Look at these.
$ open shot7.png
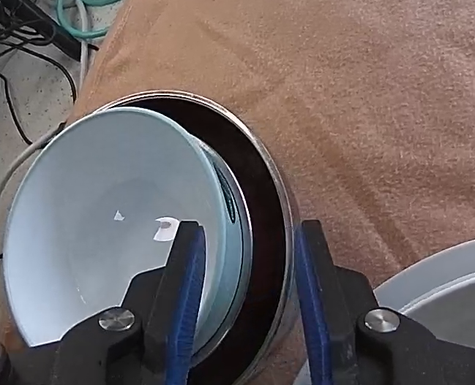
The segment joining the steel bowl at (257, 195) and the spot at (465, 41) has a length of 14.5 centimeters.
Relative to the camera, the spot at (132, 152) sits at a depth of 18.2 centimeters.
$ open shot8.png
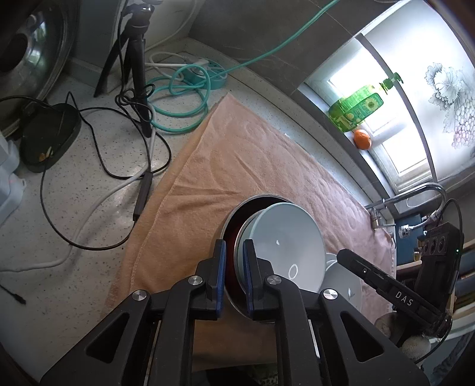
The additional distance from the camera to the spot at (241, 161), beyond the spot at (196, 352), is 12.8 centimeters.
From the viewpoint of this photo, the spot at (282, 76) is 41.3 centimeters away.
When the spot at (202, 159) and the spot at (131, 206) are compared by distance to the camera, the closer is the spot at (131, 206).
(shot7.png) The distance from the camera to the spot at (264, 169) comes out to 16.8 centimeters.
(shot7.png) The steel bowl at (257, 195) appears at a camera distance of 16.7 centimeters.
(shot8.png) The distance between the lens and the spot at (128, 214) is 21.5 centimeters.
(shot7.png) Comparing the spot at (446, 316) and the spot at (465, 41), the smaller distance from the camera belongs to the spot at (446, 316).
